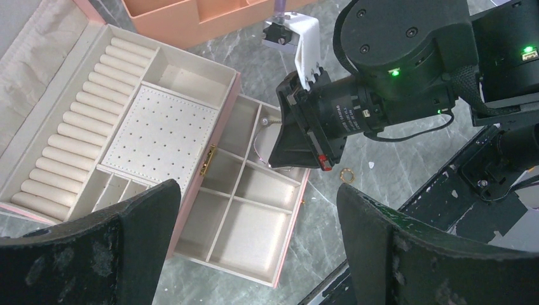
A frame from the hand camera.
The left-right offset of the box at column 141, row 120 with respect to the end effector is fourteen centimetres left.
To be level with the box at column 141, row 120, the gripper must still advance fourteen centimetres.
